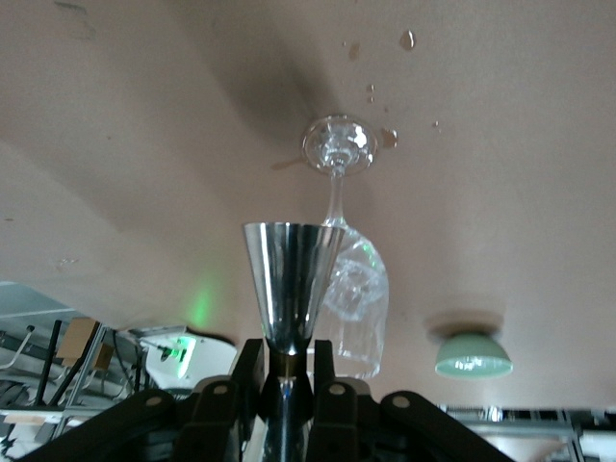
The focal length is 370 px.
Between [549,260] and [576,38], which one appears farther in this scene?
[549,260]

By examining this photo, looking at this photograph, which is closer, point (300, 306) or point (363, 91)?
point (300, 306)

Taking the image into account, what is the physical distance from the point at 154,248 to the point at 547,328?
2.152 ft

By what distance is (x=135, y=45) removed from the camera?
0.887 ft

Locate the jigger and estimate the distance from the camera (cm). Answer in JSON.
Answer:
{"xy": [291, 279], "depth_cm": 13.2}

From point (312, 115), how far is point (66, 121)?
223 mm

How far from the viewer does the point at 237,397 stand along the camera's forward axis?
4.54 inches

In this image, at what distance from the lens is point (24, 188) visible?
0.420 m

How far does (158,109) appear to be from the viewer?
316 mm

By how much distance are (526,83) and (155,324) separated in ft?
2.506

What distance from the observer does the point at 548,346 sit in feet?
2.342

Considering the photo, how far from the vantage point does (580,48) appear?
0.248 m

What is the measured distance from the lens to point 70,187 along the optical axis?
0.412 meters

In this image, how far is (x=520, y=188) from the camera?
36.1 cm

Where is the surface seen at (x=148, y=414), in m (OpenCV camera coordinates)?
(-0.046, 0.050, 0.104)

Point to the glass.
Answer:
(350, 308)

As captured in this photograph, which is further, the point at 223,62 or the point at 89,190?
the point at 89,190

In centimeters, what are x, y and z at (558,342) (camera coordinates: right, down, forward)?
(46.2, 20.0, 69.0)

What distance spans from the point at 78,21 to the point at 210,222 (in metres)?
0.240
